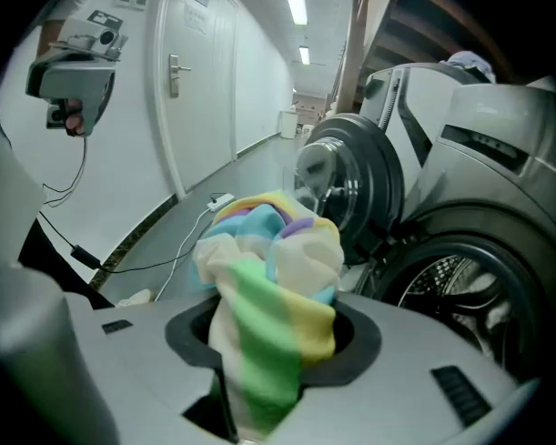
Prompt: What's the z-distance of the spot at pixel (166, 170) from the camera?
1. 32.3 inches
2. 63.6 inches
3. 8.3 inches
4. 16.4 inches
Response: 1

Prompt: How much farther from the camera is the spot at pixel (248, 153) than the spot at pixel (380, 154)?
1. 28.6 inches
2. 75.4 inches
3. 46.5 inches
Response: 2

Prompt: I'd like to know the distance between the cloth at (273, 290) and the spot at pixel (166, 170).
1. 27.1 inches
2. 47.2 inches
Response: 2

Prompt: Identify whichever of the cloth at (273, 290) and the spot at pixel (164, 204) lies farther from the camera.
1. the cloth at (273, 290)
2. the spot at pixel (164, 204)
Response: 2

Prompt: What depth does the camera see the spot at pixel (250, 177) at?
1. 20.7 inches
2. 57.6 inches
3. 34.5 inches
Response: 2

